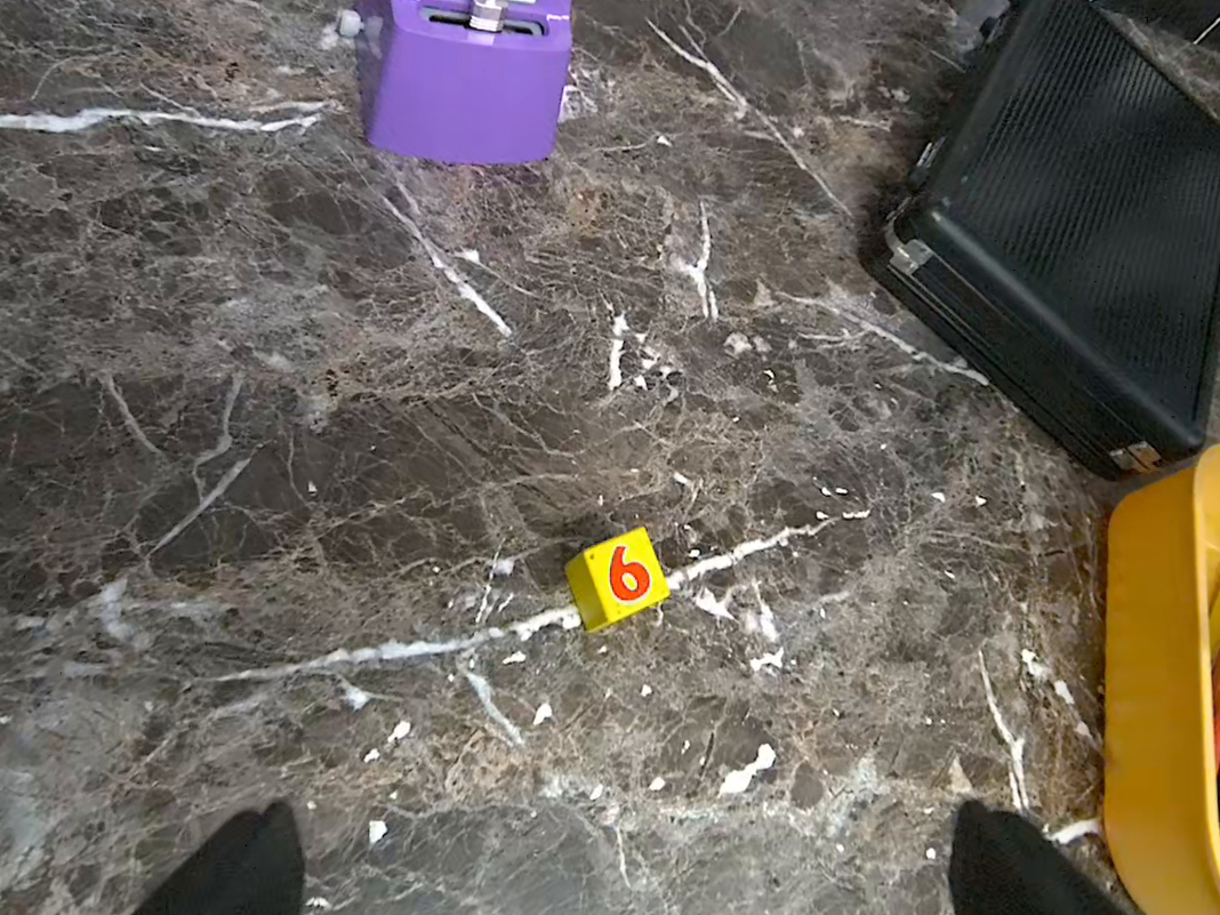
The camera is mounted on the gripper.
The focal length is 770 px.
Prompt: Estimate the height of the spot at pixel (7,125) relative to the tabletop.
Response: approx. 0.0 centimetres

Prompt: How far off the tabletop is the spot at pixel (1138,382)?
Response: approx. 5.6 centimetres

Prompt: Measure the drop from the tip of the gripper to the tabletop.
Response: approx. 20.7 centimetres

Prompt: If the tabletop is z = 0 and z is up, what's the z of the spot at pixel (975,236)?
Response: approx. 6.0 centimetres

